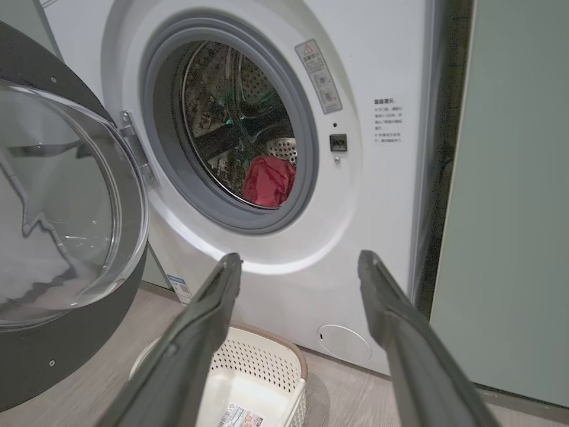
The spot at pixel (x=526, y=358) sits 38.8 centimetres from the camera.
The range from the camera to the washing machine seen at (x=368, y=196) is 36.2 centimetres.
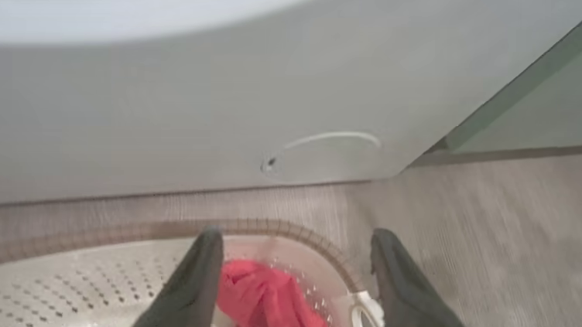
The glossy white washing machine seen at (x=124, y=122) sits 24.4 centimetres from the camera.
The range from the camera to the spot at pixel (x=357, y=300) is 24.5 centimetres.
